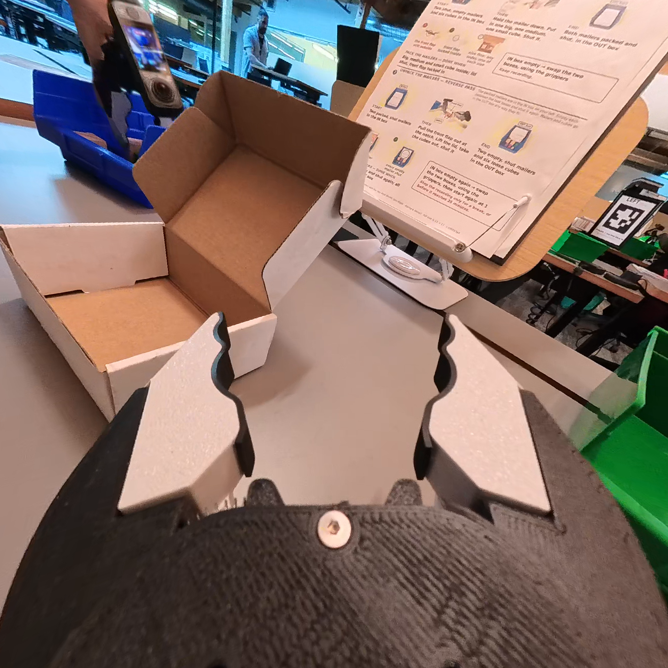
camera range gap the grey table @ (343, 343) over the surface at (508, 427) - 21.9 cm.
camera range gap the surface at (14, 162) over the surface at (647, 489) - 10.9 cm.
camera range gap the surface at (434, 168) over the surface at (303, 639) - 32.6 cm.
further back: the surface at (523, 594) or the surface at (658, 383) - The surface at (658, 383).
